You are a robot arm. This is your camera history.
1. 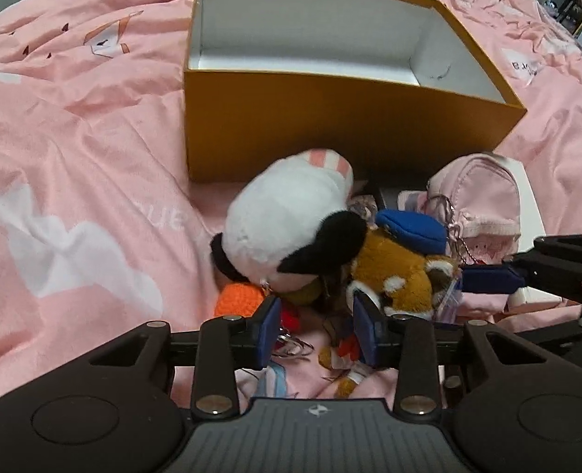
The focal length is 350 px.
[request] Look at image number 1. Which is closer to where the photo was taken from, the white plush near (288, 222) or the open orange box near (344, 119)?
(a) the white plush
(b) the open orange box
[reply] (a)
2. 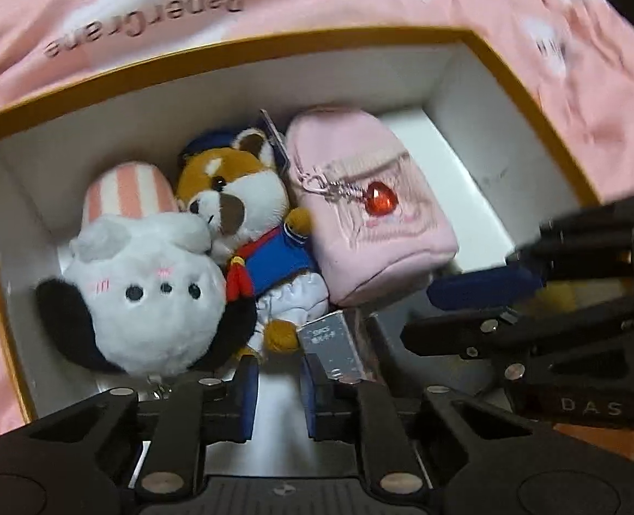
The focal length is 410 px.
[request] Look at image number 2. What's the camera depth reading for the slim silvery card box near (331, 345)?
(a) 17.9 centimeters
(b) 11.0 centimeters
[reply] (a)
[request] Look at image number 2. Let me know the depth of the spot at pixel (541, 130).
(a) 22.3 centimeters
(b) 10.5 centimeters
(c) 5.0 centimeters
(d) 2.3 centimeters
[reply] (a)
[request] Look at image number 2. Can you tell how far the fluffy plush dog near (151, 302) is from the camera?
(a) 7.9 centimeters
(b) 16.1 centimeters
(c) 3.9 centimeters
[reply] (b)
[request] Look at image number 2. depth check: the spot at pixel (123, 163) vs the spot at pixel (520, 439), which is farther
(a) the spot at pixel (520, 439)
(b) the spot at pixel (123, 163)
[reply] (b)
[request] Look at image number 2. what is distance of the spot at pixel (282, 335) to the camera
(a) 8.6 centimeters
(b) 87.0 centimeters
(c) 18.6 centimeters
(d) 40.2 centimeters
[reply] (c)
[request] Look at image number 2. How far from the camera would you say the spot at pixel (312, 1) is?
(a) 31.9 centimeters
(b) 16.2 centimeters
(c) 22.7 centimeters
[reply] (a)
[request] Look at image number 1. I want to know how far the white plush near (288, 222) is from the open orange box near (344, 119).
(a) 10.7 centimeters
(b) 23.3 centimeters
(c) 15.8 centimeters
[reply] (a)
